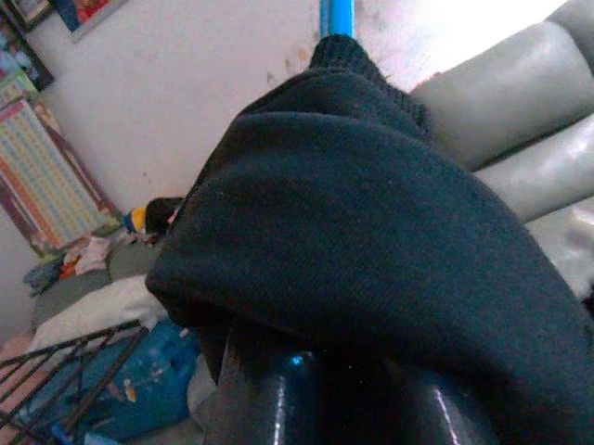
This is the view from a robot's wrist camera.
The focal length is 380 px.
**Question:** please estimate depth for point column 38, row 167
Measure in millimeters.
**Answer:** about 1369 millimeters

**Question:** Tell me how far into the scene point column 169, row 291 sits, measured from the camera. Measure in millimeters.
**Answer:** about 67 millimeters

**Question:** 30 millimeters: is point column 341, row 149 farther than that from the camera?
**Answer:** yes

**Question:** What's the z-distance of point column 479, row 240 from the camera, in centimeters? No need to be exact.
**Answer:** about 6 centimeters

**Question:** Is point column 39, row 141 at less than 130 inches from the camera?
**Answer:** yes

